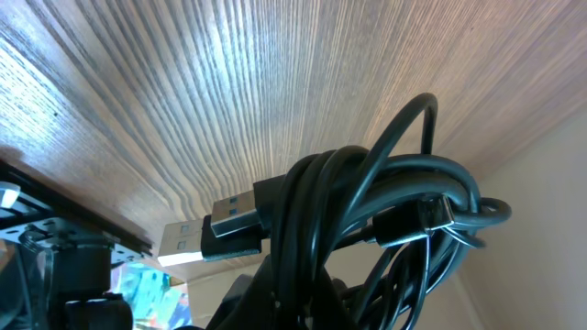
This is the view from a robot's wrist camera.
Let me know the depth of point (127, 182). 32.8 cm
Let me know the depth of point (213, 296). 85.2 cm
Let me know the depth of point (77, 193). 32.1 cm
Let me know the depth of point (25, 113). 21.3 cm
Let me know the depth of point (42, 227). 31.0 cm
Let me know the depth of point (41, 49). 17.6 cm
